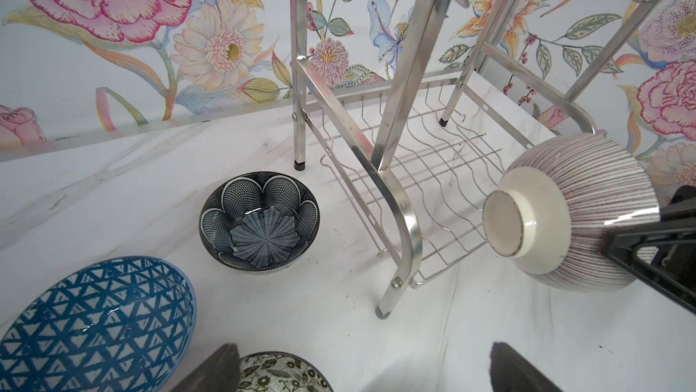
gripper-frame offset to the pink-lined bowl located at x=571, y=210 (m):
0.129 right / 0.016 up / 0.081 forward
